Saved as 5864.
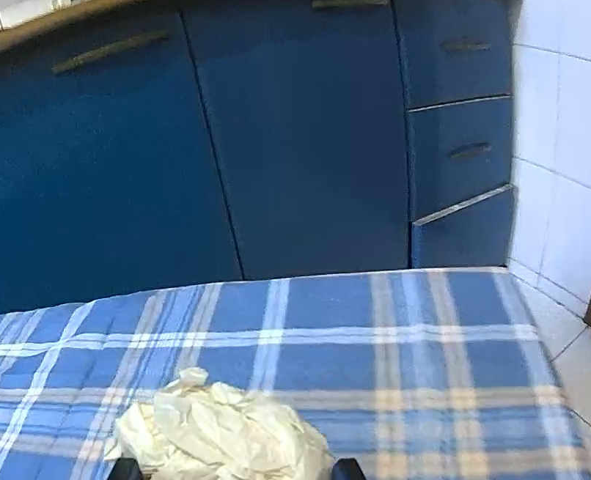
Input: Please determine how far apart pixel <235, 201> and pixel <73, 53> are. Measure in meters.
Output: 0.324 meters
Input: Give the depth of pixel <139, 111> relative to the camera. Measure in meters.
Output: 0.554 meters
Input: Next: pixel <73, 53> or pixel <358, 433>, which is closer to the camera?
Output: pixel <358, 433>
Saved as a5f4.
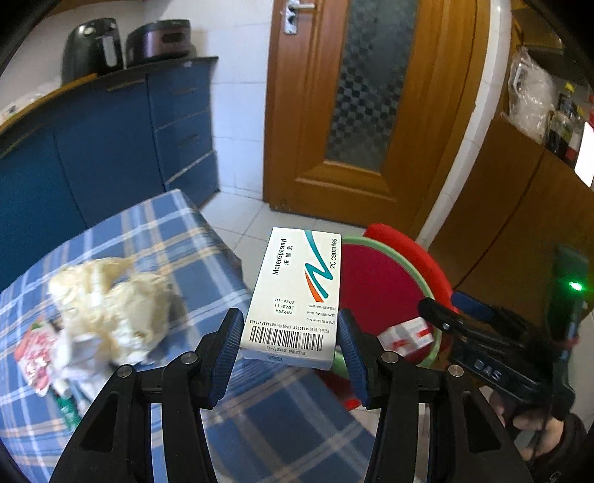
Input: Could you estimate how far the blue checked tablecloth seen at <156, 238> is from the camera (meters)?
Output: 0.242 meters
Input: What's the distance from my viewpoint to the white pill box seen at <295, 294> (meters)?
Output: 0.128 meters
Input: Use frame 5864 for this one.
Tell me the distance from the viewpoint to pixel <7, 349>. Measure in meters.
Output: 0.291 meters
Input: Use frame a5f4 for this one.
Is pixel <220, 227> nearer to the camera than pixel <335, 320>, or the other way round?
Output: pixel <335, 320>
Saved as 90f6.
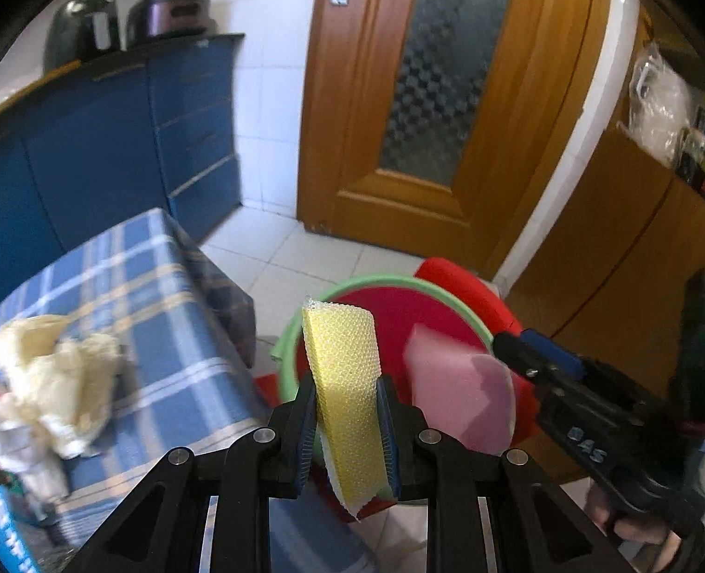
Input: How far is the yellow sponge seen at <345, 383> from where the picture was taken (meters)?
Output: 0.103 meters
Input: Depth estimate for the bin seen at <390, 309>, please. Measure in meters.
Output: 0.352 meters
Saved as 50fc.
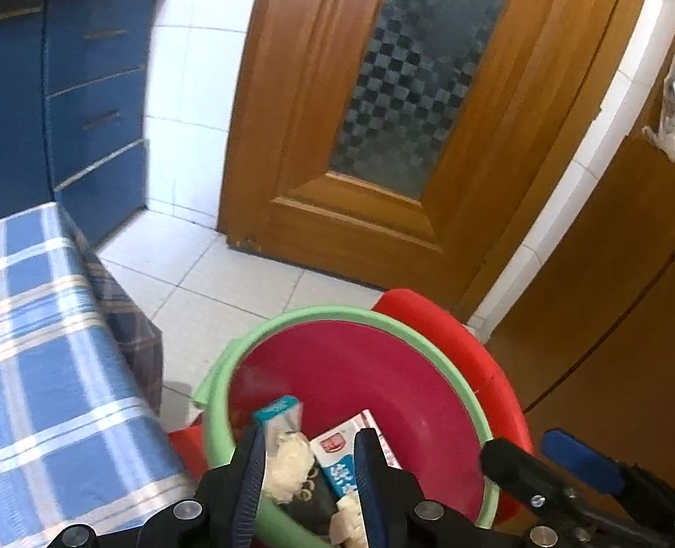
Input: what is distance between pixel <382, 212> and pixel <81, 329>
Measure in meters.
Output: 0.886 meters
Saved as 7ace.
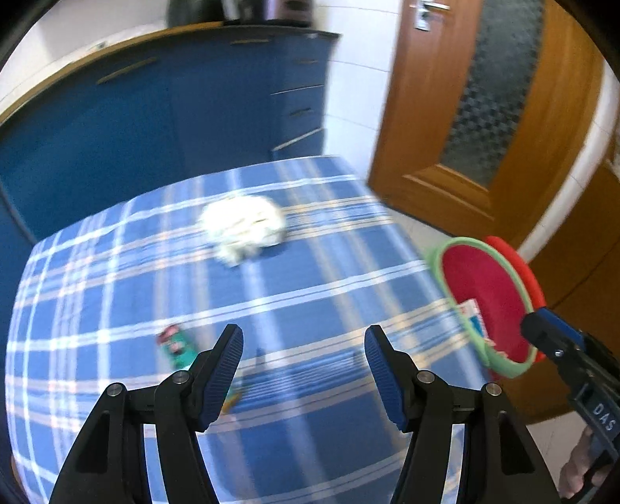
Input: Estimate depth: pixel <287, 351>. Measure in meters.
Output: 0.168 meters
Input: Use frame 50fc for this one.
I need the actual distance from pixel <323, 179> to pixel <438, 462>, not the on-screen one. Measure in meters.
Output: 0.771 meters
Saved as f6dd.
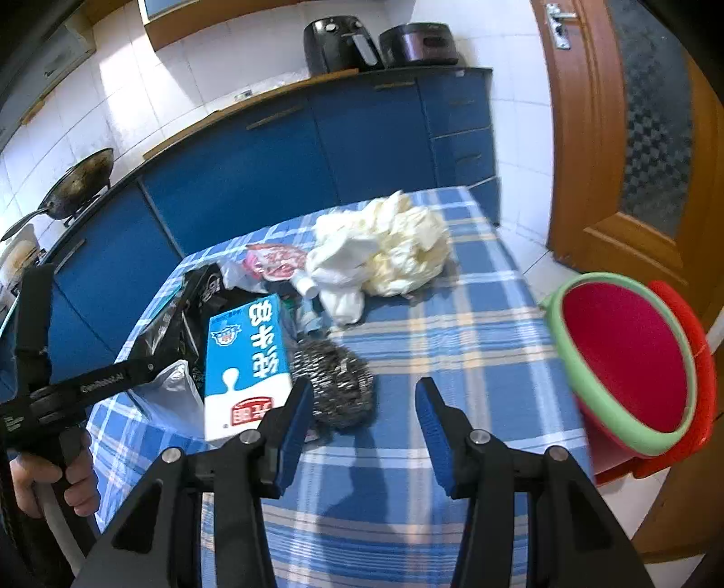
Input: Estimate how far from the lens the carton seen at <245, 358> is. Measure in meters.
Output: 0.170 meters
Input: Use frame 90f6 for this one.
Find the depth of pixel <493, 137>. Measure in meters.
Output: 0.721 meters
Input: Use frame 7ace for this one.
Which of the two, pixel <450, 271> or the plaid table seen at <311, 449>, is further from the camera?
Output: pixel <450, 271>
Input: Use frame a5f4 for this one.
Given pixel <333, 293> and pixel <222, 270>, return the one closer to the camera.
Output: pixel <333, 293>
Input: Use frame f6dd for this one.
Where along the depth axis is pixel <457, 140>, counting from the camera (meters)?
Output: 0.844 meters
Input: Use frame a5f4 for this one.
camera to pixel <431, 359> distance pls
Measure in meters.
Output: 0.224 meters
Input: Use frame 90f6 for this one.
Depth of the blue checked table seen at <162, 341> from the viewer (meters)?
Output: 0.166 meters
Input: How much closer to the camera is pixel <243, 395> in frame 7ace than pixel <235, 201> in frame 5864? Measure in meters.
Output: 0.540 meters
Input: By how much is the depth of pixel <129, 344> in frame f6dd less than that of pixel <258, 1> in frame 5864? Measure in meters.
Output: 0.264 meters
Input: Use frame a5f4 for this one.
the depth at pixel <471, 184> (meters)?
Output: 0.644 meters
